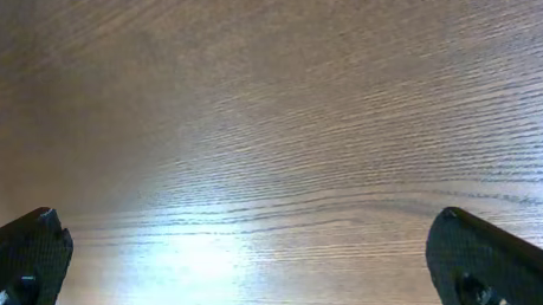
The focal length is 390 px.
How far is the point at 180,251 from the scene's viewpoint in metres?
0.34

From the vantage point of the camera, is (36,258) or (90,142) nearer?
(36,258)

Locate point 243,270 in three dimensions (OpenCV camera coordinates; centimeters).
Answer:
(-2.4, 9.8, 32.3)

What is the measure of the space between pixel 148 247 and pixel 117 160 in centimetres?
9.2

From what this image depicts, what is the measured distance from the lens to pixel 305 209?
27.1 centimetres

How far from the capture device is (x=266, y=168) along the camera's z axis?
266 mm

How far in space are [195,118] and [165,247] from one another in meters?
0.14

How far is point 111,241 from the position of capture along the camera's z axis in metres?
0.38

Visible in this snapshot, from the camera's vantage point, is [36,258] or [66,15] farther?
[66,15]

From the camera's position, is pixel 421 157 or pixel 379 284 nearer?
pixel 421 157

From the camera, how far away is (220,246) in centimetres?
32.0

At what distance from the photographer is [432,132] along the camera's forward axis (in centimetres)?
21.6

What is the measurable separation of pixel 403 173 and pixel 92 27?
0.23 metres

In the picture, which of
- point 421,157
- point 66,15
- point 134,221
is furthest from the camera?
point 134,221

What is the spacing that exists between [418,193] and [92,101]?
0.25 metres

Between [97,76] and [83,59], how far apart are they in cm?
1.6

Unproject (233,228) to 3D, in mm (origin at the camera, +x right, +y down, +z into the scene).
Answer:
(-30, 60, 305)

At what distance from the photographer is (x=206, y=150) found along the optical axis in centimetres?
27.9

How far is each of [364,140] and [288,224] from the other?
8.9 cm

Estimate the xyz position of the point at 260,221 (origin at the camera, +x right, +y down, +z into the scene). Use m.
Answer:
(-0.008, 0.052, 0.291)

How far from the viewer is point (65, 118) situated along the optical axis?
0.32 metres

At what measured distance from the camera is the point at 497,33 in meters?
0.18

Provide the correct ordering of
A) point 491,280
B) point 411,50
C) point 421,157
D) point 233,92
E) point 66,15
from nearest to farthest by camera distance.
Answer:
point 491,280 < point 411,50 < point 421,157 < point 233,92 < point 66,15
